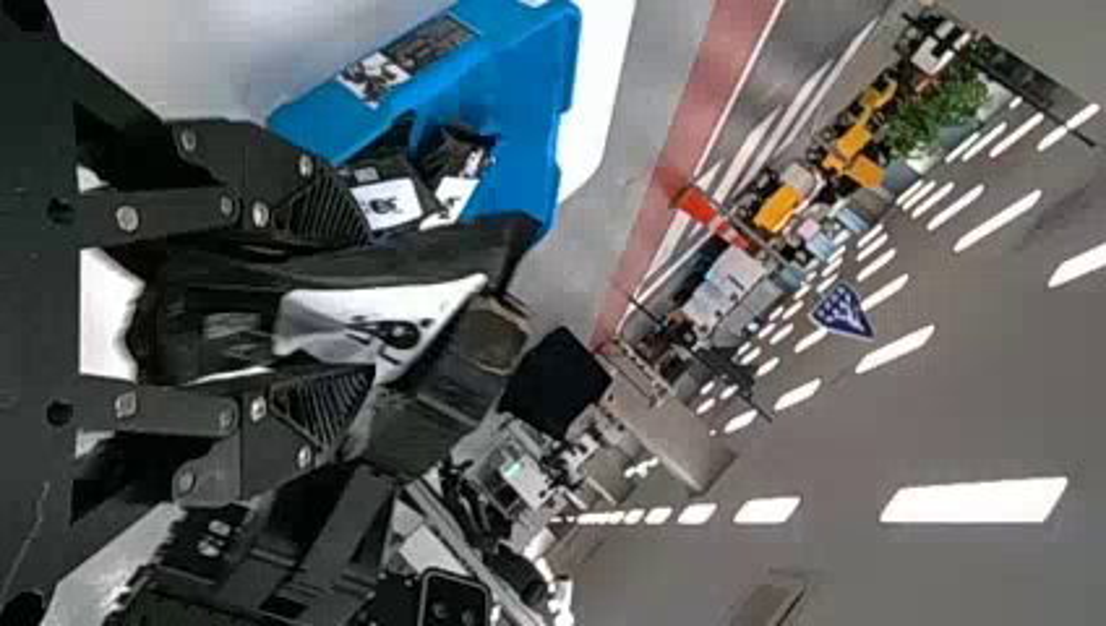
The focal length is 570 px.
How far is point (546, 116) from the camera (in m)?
0.48
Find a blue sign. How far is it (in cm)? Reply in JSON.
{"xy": [841, 311], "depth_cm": 424.6}
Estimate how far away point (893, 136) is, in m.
9.24
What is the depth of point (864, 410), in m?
4.85
